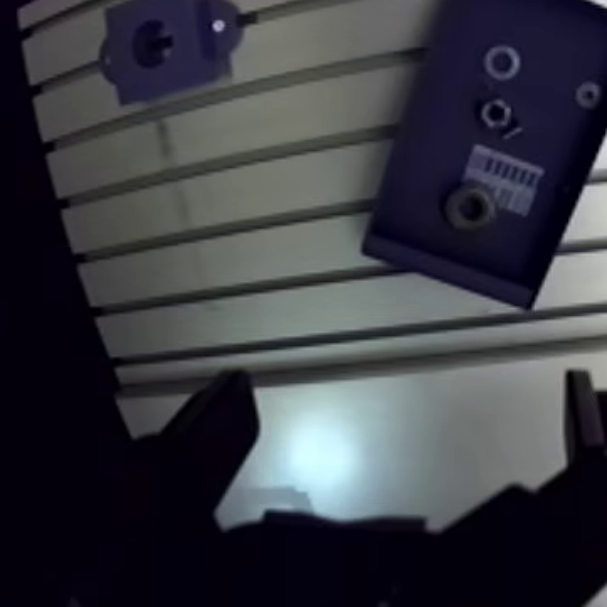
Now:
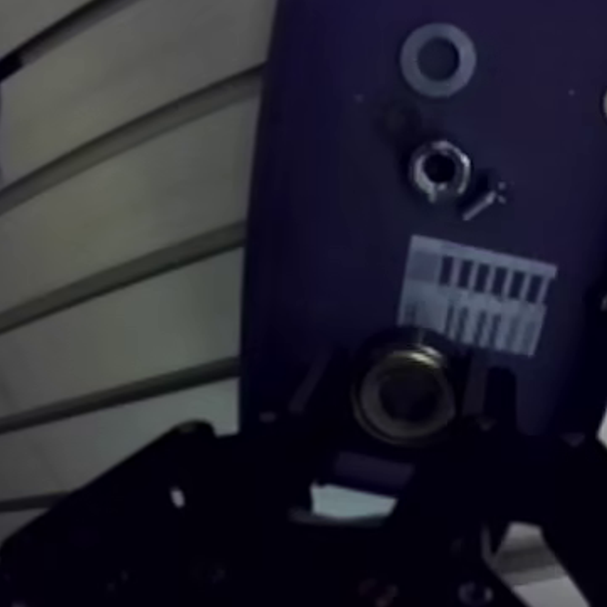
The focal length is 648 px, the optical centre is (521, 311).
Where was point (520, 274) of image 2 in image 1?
[525, 171]
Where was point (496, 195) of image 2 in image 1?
[521, 129]
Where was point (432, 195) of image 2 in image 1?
[490, 125]
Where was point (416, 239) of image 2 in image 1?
[477, 147]
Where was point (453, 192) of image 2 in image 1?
[500, 125]
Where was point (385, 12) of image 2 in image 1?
[479, 36]
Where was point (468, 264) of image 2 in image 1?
[500, 163]
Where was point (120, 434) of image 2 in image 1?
[267, 246]
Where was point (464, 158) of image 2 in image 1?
[508, 109]
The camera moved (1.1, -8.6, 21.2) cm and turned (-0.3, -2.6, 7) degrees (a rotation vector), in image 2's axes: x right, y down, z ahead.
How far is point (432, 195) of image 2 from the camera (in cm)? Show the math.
Same point in image 1: (490, 125)
Lens distortion: too large to triangulate
Depth ≈ 19.5 cm
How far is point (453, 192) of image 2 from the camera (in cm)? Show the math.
Same point in image 1: (500, 125)
Lens distortion: too large to triangulate
Depth ≈ 19.5 cm
